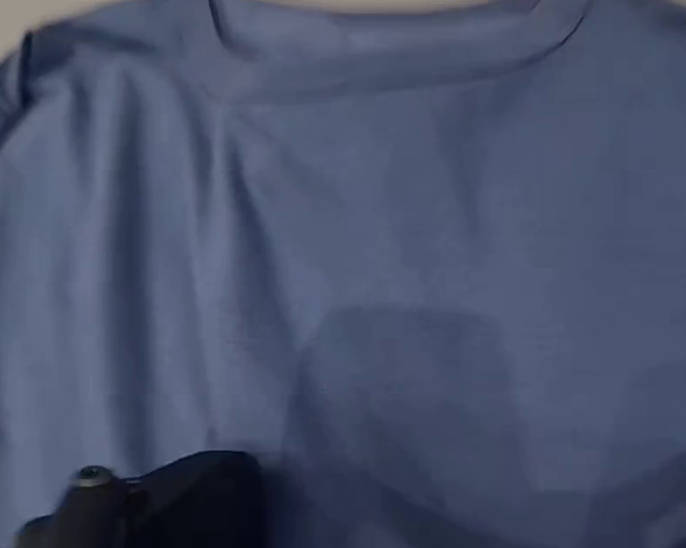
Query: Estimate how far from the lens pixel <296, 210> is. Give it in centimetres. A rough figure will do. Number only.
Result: 18
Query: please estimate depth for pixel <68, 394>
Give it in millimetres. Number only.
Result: 153
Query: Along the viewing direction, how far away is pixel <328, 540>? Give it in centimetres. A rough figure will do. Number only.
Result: 13
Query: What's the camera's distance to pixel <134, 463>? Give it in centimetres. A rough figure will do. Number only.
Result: 15
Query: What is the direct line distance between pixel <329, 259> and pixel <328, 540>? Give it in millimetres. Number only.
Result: 86
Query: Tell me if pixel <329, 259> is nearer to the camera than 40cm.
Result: yes
